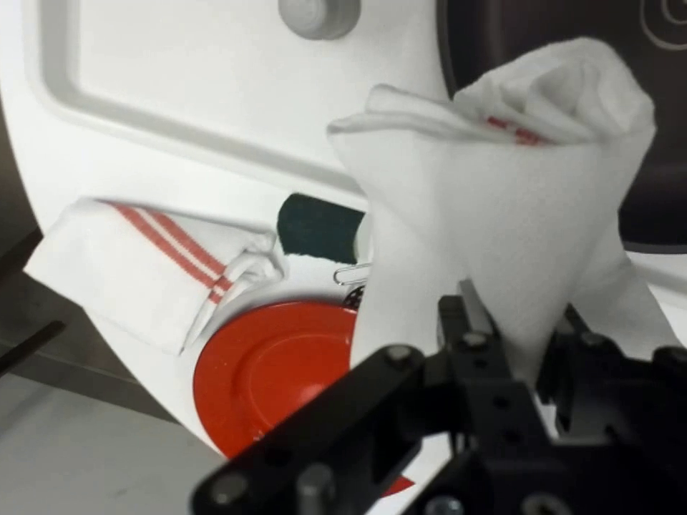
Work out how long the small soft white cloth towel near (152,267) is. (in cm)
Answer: It comes to about 17.7 centimeters.
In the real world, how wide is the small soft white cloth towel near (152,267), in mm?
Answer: 109 millimeters or so.
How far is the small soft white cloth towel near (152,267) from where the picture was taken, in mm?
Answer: 422 millimeters.
